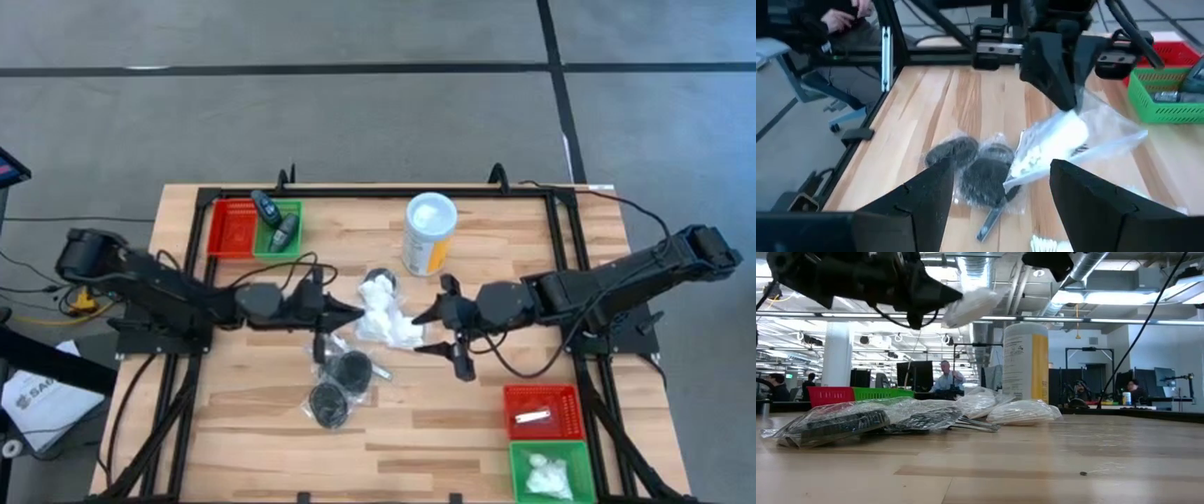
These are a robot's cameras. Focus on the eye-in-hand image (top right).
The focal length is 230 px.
How far is the silvery tube at pixel (x=991, y=221) in front of your fingers, counting only the direction they point?

around 15.3 cm

